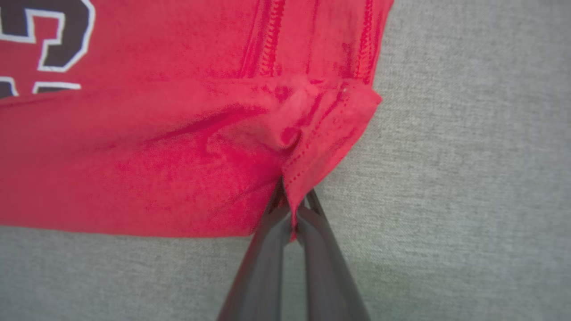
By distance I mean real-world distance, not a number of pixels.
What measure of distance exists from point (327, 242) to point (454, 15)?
116mm

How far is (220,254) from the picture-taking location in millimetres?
102

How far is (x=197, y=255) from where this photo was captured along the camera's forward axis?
10.3 cm

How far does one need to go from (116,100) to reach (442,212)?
0.154 metres

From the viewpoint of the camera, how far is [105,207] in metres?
0.102

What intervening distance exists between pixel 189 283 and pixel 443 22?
6.69 inches

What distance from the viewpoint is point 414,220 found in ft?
0.314

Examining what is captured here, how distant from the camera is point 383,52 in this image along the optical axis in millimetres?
97

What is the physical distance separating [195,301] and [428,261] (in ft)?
0.363

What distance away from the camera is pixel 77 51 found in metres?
0.103

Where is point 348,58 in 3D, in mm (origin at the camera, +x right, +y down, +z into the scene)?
(28, -44, 95)

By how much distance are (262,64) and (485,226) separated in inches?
4.84

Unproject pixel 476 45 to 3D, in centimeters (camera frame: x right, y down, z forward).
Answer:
(8.7, -5.2, 9.5)

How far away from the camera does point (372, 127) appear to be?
0.096m

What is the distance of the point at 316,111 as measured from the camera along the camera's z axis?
8.9 cm

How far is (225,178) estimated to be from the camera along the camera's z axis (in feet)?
0.320

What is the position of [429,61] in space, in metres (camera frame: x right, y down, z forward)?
(0.065, -0.044, 0.096)
